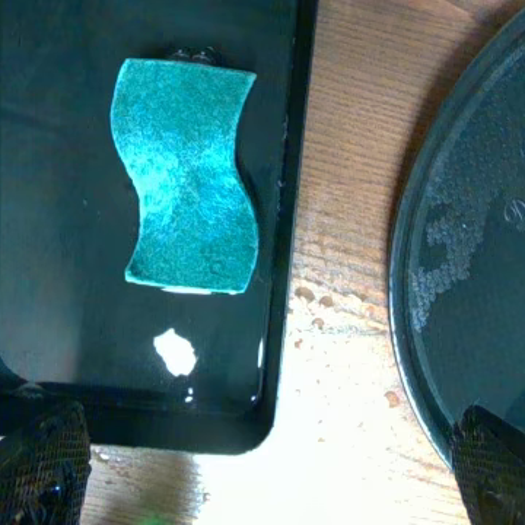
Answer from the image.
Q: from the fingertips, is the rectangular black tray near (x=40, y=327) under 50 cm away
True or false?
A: true
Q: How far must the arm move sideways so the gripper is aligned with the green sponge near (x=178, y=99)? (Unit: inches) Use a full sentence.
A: To line the gripper up with the green sponge near (x=178, y=99), it needs to move 1.8 in to the left.
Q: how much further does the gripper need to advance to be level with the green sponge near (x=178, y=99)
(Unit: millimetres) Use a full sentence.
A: Counting only the direction the gripper points, the green sponge near (x=178, y=99) is ahead of the jaw tips by 171 mm.
